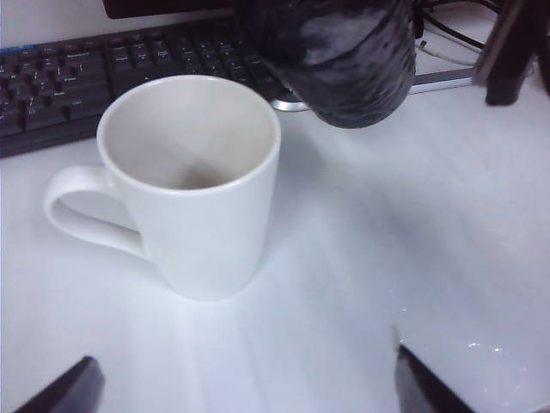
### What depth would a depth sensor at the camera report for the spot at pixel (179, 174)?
24.8 cm

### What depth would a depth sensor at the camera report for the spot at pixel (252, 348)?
24.6 cm

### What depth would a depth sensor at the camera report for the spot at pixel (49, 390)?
8.2 cm

